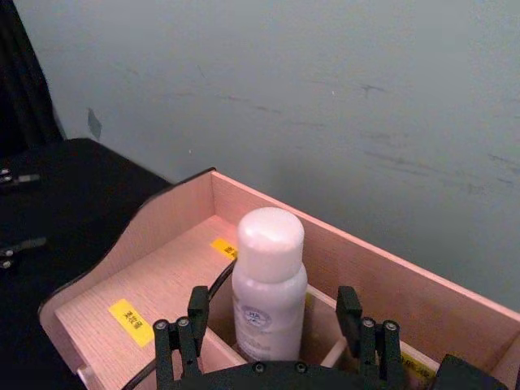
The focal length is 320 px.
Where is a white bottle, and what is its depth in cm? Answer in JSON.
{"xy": [270, 275], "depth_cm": 16.3}
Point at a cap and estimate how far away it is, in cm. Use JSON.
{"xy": [270, 231], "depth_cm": 15.9}
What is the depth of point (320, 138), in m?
0.34
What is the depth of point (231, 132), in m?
0.42
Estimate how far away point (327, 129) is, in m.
0.33
